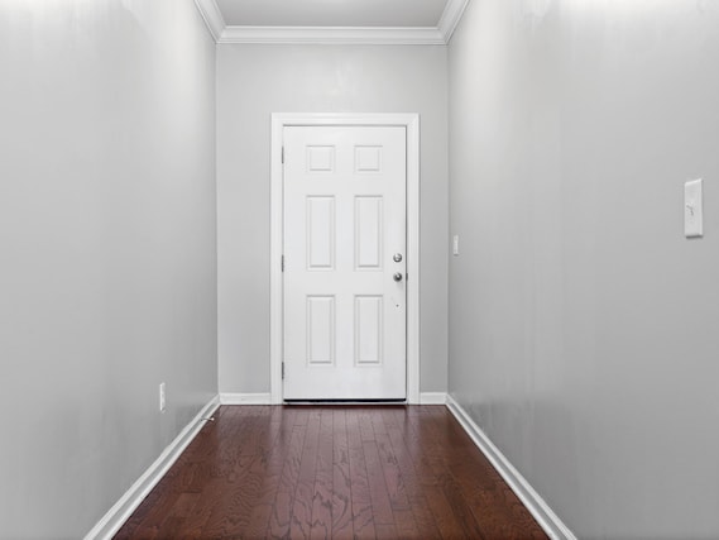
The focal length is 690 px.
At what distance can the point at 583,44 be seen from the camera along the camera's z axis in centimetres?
208

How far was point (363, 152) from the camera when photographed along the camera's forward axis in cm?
452

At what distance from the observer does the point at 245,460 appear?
126 inches

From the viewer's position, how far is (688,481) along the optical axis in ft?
4.92

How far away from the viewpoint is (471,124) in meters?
3.78

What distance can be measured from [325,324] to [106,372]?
234cm

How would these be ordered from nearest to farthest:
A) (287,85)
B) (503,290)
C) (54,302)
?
(54,302) → (503,290) → (287,85)

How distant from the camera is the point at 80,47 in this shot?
2058 mm

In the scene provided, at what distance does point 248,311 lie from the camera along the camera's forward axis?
451cm

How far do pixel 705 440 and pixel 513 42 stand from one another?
1.96 meters

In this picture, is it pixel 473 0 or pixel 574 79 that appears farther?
pixel 473 0

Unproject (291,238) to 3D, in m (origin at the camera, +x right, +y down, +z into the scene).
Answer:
(-0.45, -0.21, 4.52)

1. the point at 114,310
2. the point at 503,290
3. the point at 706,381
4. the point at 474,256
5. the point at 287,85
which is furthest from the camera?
the point at 287,85

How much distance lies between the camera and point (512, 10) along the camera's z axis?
9.53ft

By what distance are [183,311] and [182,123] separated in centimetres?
96

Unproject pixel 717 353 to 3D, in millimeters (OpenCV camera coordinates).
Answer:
(705, 165, 1374)

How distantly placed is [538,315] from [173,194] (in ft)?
5.90

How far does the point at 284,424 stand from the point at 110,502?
5.52 feet

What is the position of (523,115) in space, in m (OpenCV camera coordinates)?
(0.65, -0.61, 2.75)

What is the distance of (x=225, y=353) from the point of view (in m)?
4.51

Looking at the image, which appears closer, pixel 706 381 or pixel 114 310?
pixel 706 381

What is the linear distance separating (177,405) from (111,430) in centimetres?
99

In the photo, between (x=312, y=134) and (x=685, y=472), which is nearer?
(x=685, y=472)
